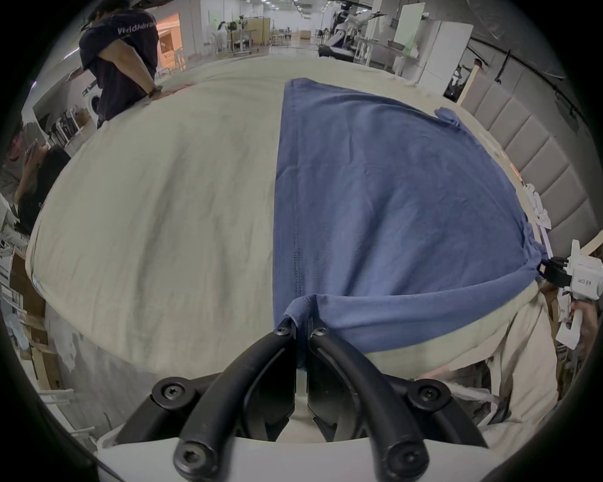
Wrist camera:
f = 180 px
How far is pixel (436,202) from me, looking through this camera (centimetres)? 18.0 cm
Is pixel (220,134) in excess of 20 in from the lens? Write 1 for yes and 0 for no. 0
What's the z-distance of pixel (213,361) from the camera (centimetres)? 10.3 cm
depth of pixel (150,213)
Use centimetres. 13.6 cm
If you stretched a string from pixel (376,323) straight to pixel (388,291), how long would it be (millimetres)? 28 mm
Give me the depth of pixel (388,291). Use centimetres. 13.2 cm
